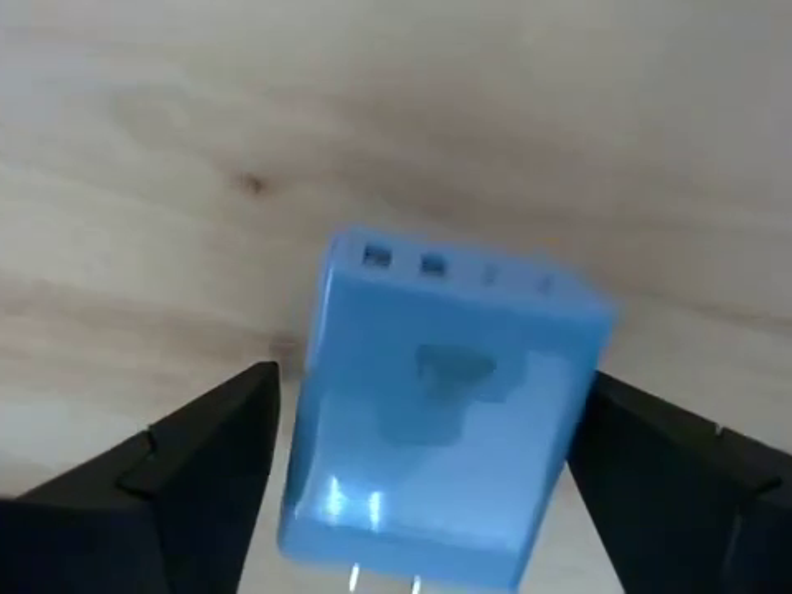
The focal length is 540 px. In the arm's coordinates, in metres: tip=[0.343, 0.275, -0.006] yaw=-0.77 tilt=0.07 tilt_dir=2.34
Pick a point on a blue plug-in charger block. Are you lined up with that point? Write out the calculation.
Blue plug-in charger block: pixel (441, 405)
Spot straight below the gripper: (424, 385)
Gap right in the image ≈ 0.002 m
Gap up in the image ≈ 0.011 m, ignoring height (the point only appears below the landing spot because of the viewpoint)
Image right, in the arm's axes = (cos(yaw), sin(yaw)) = (cos(-0.77), sin(-0.77)) = (0.718, -0.696)
Image up, in the arm's axes = (-sin(yaw), cos(yaw)) = (0.696, 0.718)
Move = gap right · image right + gap up · image up = 0.002 · (0.718, -0.696) + 0.011 · (0.696, 0.718) = (0.009, 0.007) m
Goal = tip + move = (0.343, 0.275) + (0.009, 0.007) = (0.352, 0.282) m
Length of the move = √(0.009² + 0.007²) = 0.011 m
Lined up (within 0.02 m)? 0.011 < 0.02, so yes
